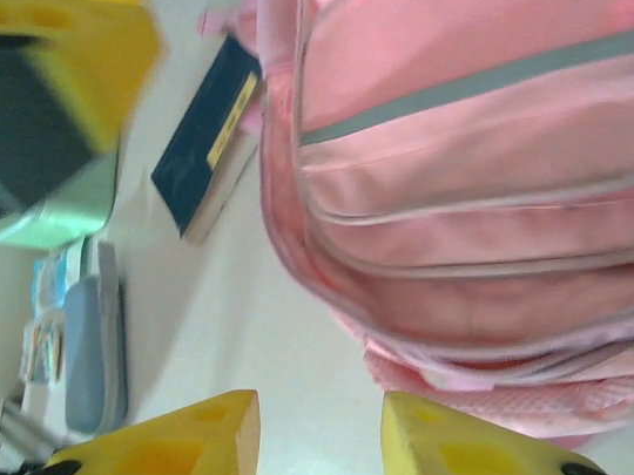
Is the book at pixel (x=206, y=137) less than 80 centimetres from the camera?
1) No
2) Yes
2
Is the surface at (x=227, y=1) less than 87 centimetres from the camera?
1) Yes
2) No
1
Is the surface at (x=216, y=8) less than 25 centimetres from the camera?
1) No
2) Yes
1
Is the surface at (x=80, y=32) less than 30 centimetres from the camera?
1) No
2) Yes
2
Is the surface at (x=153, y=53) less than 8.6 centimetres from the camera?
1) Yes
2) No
2
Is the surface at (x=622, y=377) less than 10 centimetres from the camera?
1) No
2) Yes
1
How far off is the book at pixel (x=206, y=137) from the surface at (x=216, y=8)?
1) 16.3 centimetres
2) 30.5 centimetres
1
